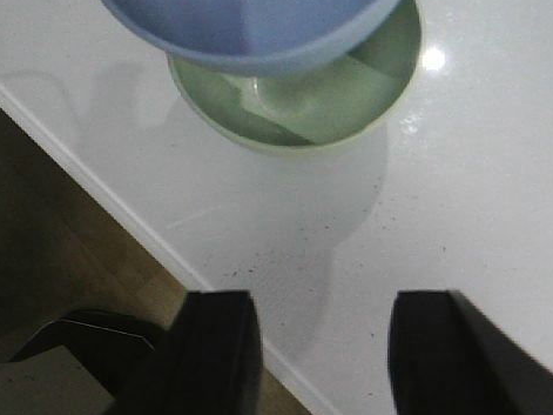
From the camera's viewpoint, the closer of the point at column 518, row 266 and the point at column 168, row 356 is the point at column 168, row 356.
From the camera's viewpoint, the closer of the point at column 19, row 196 and the point at column 230, row 343 is the point at column 230, row 343.
From the camera's viewpoint, the closer of the point at column 130, row 396 and the point at column 48, row 300 is the point at column 130, row 396.
